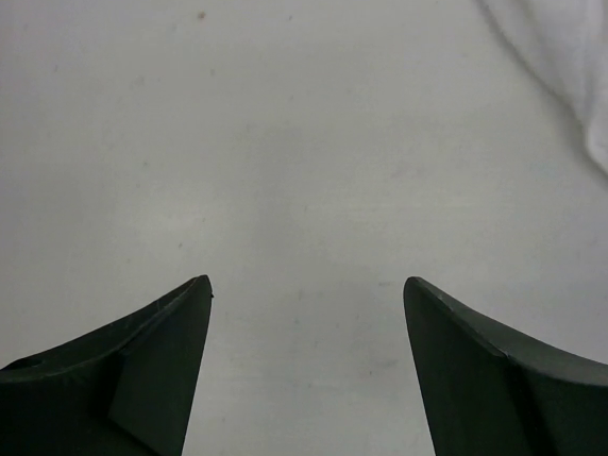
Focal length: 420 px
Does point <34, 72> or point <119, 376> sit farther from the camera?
point <34, 72>
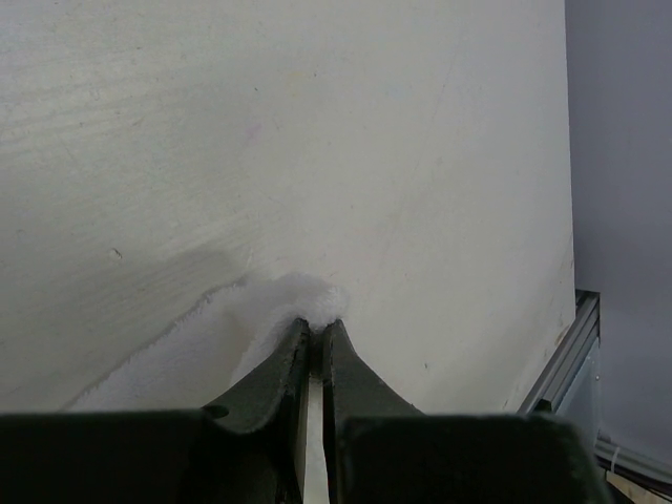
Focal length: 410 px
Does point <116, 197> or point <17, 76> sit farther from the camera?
point <116, 197>
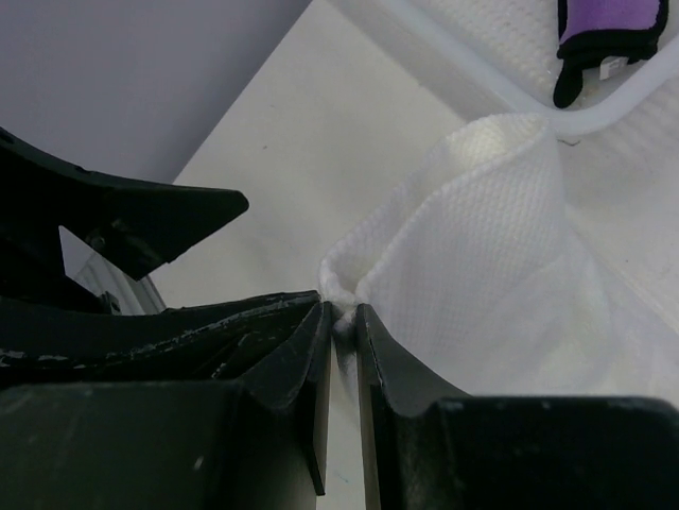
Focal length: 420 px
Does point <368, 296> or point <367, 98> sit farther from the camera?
point <367, 98>
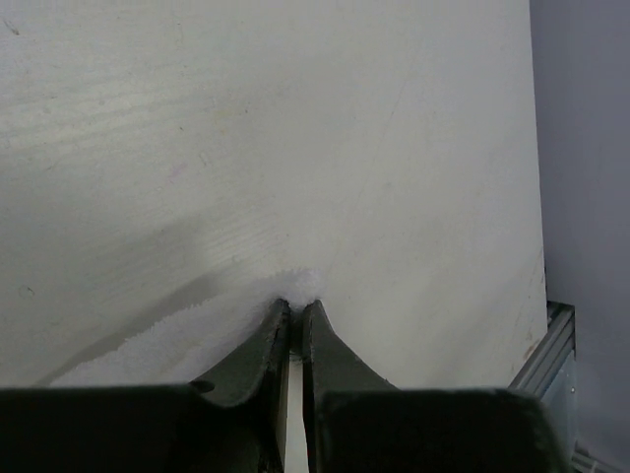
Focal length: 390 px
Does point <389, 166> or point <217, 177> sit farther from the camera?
point <389, 166>
